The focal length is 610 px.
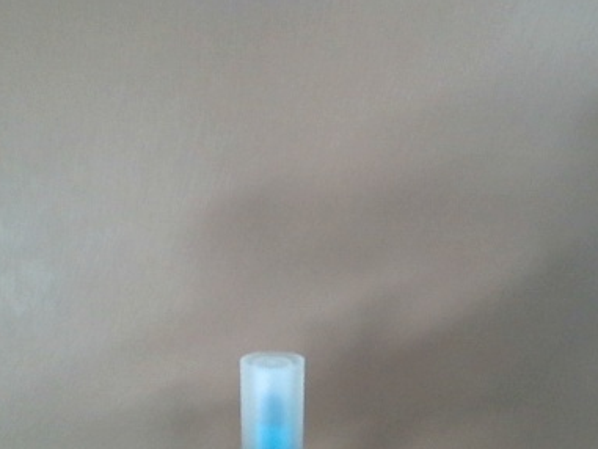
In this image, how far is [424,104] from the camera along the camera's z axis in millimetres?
215

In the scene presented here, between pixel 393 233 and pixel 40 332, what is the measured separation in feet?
0.421

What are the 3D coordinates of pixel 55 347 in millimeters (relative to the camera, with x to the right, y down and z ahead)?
(-85, 43, 211)

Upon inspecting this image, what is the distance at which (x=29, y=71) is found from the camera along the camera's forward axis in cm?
20.9

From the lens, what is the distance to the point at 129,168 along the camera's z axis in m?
0.211

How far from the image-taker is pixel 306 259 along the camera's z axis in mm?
214

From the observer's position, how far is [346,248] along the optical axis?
0.705 feet

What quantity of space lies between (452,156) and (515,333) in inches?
2.70

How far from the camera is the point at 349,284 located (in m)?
0.215

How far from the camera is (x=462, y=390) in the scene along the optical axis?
21.7cm

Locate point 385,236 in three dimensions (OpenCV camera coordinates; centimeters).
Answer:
(3.1, 0.4, 21.5)

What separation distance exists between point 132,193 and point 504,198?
5.14 inches

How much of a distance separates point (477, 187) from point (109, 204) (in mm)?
129

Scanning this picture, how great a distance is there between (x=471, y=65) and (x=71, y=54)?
0.136 meters

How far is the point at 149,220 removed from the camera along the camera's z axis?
0.695 ft

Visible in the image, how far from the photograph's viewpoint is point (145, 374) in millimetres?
213

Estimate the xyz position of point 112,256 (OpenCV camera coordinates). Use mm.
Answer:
(-65, 11, 212)

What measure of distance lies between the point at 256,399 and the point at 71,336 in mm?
98
